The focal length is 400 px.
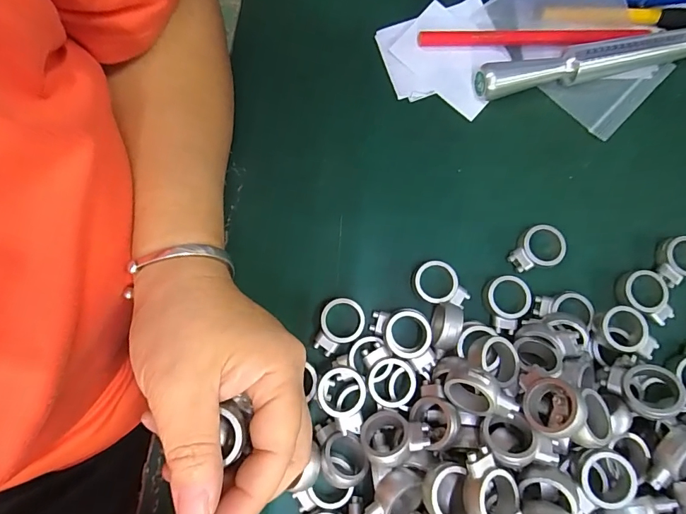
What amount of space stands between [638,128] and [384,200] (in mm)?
177

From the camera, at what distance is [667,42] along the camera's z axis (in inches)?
10.26

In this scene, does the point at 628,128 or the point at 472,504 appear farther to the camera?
the point at 628,128

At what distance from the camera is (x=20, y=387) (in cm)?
16.7

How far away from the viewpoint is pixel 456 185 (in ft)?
0.855

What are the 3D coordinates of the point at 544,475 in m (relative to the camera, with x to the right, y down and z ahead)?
(0.093, 0.101, 0.186)

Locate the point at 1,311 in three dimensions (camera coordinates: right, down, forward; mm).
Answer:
(-124, 20, 147)

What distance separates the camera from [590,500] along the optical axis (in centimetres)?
18.7

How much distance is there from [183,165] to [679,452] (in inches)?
10.97

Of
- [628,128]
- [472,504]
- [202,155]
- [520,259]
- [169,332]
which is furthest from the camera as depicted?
[628,128]

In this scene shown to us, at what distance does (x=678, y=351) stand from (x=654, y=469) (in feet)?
0.261

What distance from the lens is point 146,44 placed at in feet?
0.643

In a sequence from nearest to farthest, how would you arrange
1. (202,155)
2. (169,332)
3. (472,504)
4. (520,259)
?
(169,332) < (472,504) < (202,155) < (520,259)

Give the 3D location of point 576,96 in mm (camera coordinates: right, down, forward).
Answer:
(155, -107, 269)

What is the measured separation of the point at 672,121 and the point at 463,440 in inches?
9.98

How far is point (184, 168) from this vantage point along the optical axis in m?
0.205

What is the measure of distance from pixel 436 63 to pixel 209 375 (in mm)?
241

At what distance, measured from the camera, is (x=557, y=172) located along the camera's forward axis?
10.32 inches

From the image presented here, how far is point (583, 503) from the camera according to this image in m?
0.189

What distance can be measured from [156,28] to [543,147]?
0.775 ft

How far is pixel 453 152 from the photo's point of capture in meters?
0.264

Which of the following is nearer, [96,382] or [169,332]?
[169,332]

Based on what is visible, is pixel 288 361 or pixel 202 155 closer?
pixel 288 361
